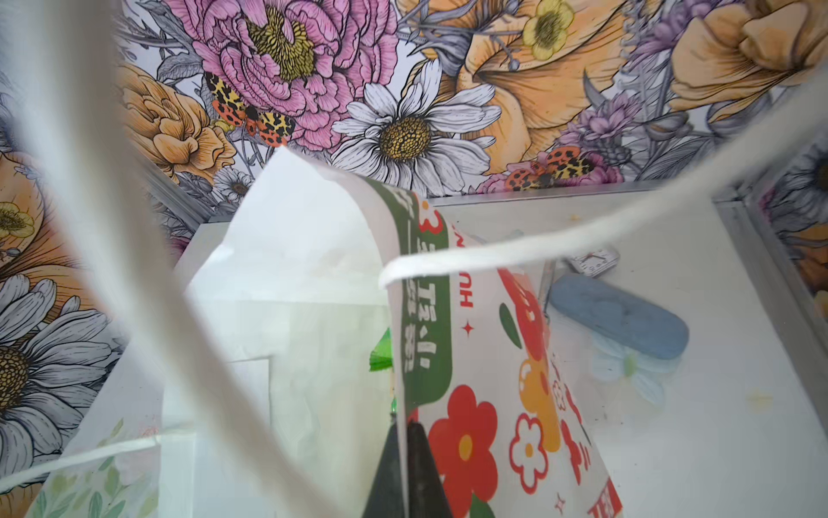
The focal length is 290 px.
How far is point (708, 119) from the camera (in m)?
0.439
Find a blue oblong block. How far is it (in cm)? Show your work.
Location: (631, 320)
Edges: (609, 337), (629, 293)
Size in pixels = sqrt((629 - 609)**2 + (337 - 293)**2) = 48 px
Real size ~ 6.2 cm
Depth = focal length * real size / size in pixels = 290 * 6.2 / 48 = 37.5 cm
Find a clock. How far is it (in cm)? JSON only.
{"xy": [593, 263], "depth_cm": 44.0}
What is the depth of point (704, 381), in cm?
35.4
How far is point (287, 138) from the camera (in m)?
0.574
